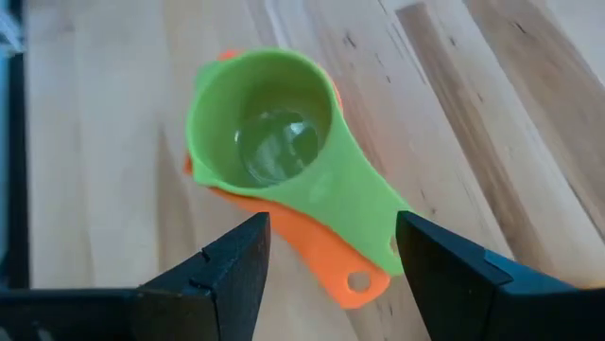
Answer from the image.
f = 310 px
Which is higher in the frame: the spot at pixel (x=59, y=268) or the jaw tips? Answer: the jaw tips
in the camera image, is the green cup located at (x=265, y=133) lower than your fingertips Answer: no
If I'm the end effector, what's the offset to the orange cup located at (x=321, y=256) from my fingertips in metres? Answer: 0.004 metres left, then 0.031 metres down, then 0.023 metres forward
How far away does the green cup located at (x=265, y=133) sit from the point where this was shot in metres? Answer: 0.205 metres
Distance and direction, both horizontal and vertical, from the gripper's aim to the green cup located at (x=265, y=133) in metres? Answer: 0.039 metres left, then 0.008 metres up
